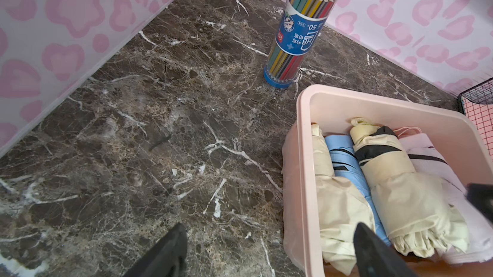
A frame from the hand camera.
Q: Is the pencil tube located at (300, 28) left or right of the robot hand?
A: Should be right.
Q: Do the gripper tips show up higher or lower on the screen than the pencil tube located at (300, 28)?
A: The gripper tips are lower in the frame.
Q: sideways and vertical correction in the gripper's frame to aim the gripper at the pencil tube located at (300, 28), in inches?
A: You'd move 1.8 in to the right and 2.7 in up.
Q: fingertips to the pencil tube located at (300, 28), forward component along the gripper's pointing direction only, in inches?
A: Looks like 10.2 in.
